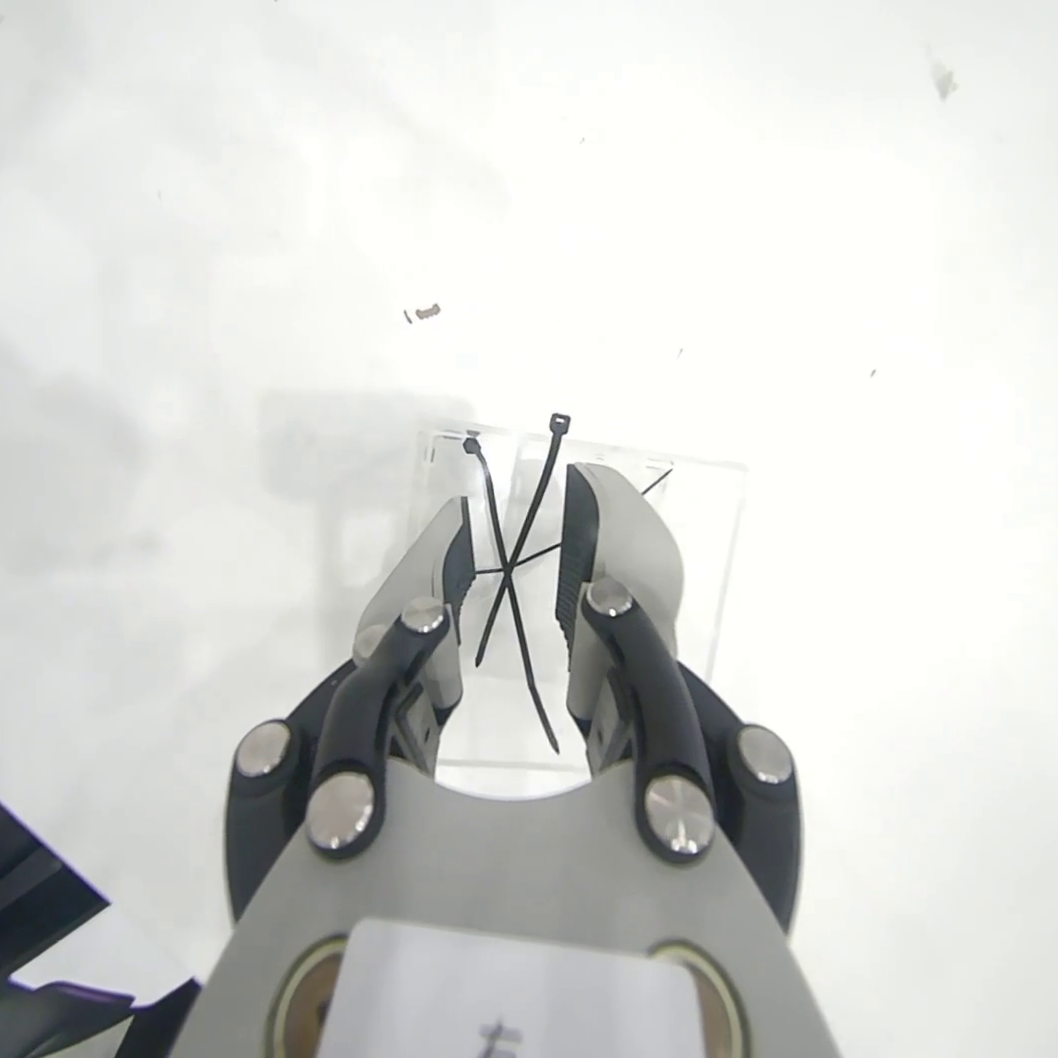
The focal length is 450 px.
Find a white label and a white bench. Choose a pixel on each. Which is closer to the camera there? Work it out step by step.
White label: pixel (528, 993), depth ≈ 4.3 cm
White bench: pixel (137, 249), depth ≈ 13.8 cm
Comparison: 4.3 < 13.8
Closer: white label
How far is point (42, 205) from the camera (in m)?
0.133
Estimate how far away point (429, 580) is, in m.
0.093
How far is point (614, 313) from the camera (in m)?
0.156
